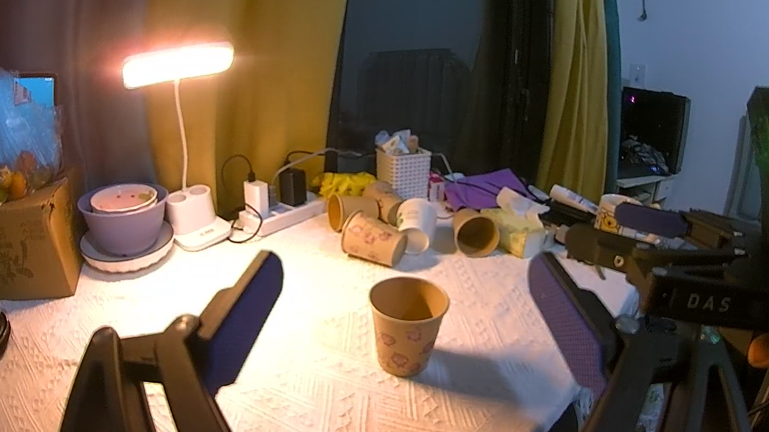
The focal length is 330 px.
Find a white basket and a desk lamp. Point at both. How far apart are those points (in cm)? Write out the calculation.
White basket: pixel (406, 172), depth ≈ 71.9 cm
Desk lamp: pixel (191, 216), depth ≈ 47.2 cm
Offset in the image plane ≈ 37.3 cm
Depth offset = 71.9 − 47.2 = 24.7 cm
Distance = √(offset in the image plane² + depth offset²) = √(37.3² + 24.7²) = 44.7 cm
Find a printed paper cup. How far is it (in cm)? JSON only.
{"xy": [409, 307], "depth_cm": 31.6}
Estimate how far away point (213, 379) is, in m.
0.063
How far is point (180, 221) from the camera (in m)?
0.455
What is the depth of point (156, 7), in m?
0.354
